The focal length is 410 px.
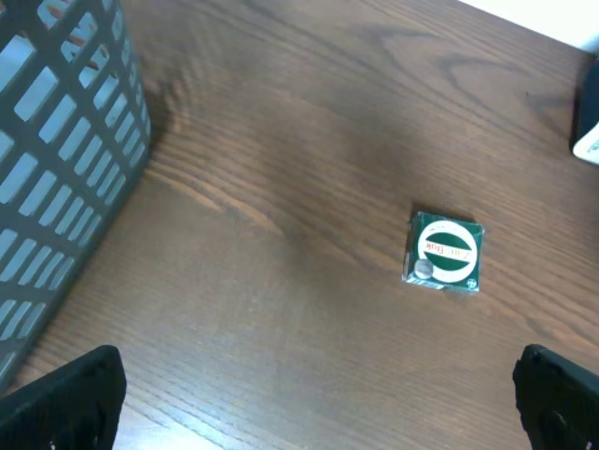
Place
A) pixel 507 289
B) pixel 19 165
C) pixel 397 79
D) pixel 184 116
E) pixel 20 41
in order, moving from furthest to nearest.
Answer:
pixel 397 79, pixel 184 116, pixel 507 289, pixel 19 165, pixel 20 41

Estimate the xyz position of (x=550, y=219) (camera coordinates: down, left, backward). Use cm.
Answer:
(-0.6, -25.9, -40.5)

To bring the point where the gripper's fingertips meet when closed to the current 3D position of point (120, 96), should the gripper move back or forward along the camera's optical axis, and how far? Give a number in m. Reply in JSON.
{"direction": "forward", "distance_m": 0.171}

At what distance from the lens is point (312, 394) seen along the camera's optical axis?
1.123 ft

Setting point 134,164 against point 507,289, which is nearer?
point 134,164

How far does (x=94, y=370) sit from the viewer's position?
8.8 cm

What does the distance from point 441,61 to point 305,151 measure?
0.640ft

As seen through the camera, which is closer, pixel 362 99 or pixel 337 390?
pixel 337 390

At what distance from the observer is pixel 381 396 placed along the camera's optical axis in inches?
13.59

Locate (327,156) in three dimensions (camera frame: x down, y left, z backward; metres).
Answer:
(-0.068, -0.028, -0.406)

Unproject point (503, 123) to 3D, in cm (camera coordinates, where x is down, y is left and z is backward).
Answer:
(-11.2, -22.4, -43.4)

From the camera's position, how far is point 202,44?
0.43 metres

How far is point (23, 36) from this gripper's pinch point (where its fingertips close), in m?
0.18

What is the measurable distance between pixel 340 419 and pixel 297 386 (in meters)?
0.04

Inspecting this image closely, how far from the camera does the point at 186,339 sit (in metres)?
0.35

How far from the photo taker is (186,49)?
0.43 m

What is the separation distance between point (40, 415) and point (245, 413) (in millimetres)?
288

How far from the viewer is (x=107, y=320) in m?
0.35

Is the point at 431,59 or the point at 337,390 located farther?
the point at 431,59

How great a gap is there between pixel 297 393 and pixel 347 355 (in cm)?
5.3

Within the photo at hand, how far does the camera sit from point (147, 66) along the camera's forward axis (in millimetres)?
420

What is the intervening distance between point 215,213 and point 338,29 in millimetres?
252

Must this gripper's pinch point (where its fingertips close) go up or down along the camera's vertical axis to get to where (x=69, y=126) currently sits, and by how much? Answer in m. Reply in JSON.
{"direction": "up", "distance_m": 0.087}

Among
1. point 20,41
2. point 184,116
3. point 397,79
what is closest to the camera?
point 20,41

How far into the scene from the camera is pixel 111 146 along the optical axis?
284mm

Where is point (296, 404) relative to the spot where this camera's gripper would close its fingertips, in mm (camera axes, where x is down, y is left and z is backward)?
(116, 5, -244)

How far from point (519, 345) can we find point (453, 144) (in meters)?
0.21
